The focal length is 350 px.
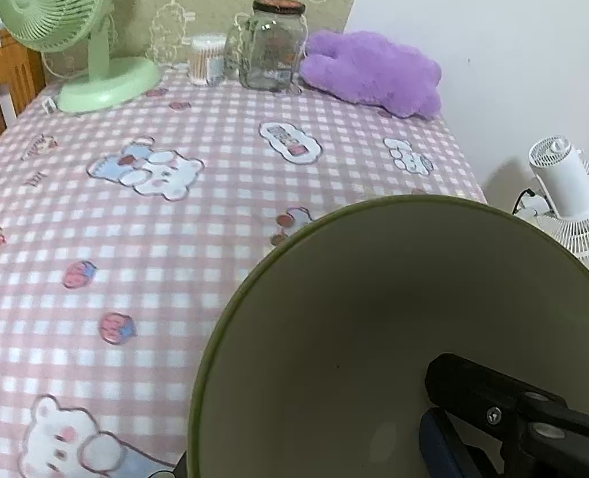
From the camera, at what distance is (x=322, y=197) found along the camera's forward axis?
36.4 cm

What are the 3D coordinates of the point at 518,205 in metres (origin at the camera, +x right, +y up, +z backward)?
(0.439, 0.090, -0.602)

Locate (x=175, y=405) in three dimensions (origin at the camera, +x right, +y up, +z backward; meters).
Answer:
(-0.084, -0.108, -0.209)

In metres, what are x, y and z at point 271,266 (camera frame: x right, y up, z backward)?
(-0.005, -0.006, -0.077)

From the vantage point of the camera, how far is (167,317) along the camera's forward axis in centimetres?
25.1

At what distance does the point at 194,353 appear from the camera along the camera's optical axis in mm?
236

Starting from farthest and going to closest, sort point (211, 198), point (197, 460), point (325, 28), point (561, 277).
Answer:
point (325, 28) > point (211, 198) > point (561, 277) > point (197, 460)

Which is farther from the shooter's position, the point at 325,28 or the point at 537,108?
the point at 537,108

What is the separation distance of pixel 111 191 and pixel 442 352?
1.110ft

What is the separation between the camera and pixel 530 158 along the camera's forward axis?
21.33 inches

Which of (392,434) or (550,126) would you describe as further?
(550,126)

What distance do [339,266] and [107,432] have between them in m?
0.208

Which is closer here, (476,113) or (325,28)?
(325,28)

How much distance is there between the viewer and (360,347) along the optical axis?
10.4 centimetres

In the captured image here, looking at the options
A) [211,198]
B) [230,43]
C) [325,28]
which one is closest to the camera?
[211,198]

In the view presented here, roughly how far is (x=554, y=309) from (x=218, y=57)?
0.519m

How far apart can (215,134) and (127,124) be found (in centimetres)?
12.4

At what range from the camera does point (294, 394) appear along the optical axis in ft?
0.295

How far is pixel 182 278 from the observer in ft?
0.904

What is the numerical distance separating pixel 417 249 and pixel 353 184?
0.299 metres

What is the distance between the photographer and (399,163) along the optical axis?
43.6 centimetres

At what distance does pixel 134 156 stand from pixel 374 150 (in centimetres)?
29.3

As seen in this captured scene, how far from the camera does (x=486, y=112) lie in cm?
61.4
